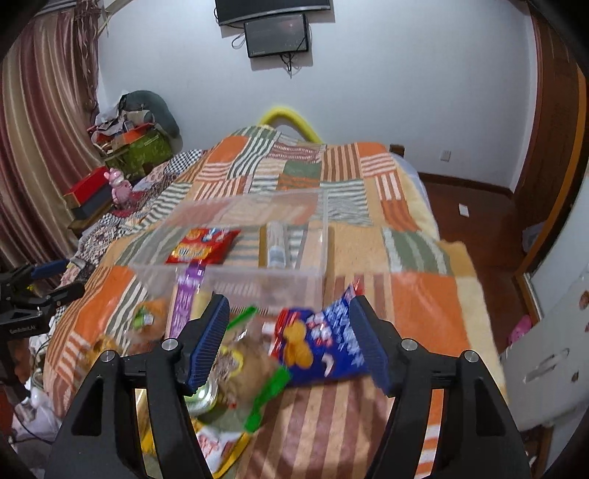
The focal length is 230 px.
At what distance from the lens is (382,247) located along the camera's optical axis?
29.0 cm

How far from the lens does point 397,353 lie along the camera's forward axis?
6.7cm

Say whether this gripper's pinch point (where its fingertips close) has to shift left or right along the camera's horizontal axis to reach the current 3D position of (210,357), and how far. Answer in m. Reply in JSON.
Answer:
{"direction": "left", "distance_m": 0.032}

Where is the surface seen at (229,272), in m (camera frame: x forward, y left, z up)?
(0.218, 0.057, -0.027)

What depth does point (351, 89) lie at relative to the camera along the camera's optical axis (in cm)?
119.1

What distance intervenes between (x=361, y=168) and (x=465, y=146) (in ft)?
4.678

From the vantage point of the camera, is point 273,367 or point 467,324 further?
point 467,324

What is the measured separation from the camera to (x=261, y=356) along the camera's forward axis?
0.162m

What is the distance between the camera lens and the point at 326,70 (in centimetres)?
112.8

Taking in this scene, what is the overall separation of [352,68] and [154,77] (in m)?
1.495

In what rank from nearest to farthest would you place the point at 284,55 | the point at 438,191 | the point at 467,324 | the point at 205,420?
the point at 205,420 < the point at 467,324 < the point at 284,55 < the point at 438,191

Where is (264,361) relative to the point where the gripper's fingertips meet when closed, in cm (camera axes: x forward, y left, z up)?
(2.7, 1.8, -5.1)

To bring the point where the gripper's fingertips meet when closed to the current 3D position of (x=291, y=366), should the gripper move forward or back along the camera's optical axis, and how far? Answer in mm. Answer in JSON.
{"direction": "forward", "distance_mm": 45}

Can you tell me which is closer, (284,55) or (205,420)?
(205,420)

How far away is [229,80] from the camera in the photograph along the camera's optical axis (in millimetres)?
1245

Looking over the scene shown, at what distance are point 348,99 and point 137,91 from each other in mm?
1632

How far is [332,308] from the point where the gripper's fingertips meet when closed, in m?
0.084

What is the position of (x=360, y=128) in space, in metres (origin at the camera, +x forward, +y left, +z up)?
(1.379, -0.503, 0.810)

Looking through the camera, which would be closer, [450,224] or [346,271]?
[346,271]

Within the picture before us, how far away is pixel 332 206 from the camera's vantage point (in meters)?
0.523

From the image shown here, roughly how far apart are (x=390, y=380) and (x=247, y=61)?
1693mm

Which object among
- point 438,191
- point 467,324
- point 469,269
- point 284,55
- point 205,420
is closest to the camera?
point 205,420

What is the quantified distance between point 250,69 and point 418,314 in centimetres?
163.2

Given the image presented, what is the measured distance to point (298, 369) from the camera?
0.566ft

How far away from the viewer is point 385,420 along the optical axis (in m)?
0.137

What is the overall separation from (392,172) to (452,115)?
128.4cm

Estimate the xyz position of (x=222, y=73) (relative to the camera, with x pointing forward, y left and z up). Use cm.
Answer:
(120.6, 45.2, 119.7)
